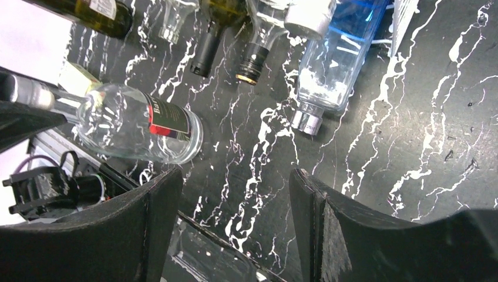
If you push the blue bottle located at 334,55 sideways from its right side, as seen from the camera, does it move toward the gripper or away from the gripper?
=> toward the gripper
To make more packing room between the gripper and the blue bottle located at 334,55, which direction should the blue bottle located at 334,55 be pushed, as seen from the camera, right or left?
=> right
